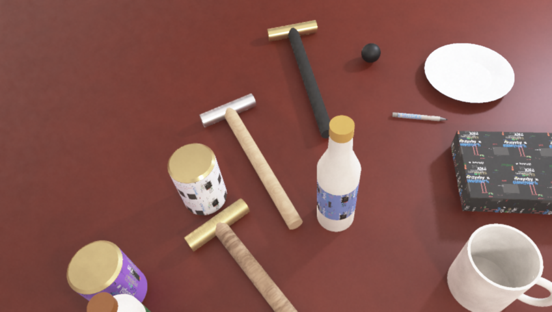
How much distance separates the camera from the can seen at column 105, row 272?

0.553 m

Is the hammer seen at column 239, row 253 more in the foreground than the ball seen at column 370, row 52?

yes

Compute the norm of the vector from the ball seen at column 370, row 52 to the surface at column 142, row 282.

0.606 m

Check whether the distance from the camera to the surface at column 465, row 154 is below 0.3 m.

no

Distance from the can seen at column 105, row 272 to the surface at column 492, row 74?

0.780 m

